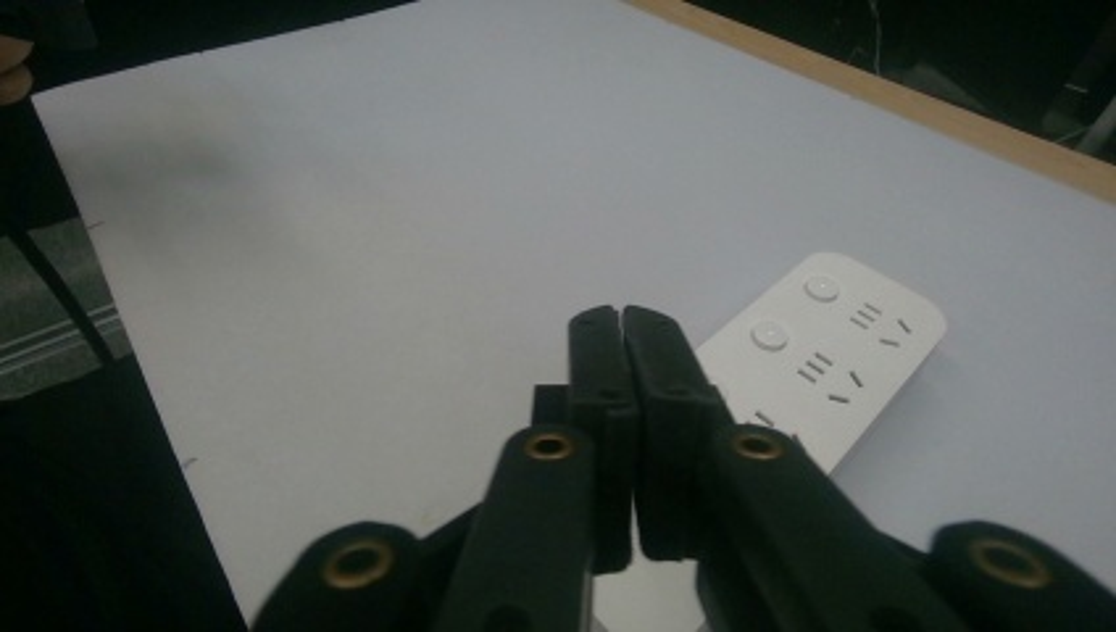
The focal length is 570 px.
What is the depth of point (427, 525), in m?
0.213
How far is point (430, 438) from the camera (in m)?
0.238
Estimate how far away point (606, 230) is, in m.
0.333
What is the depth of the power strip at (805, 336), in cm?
22.5
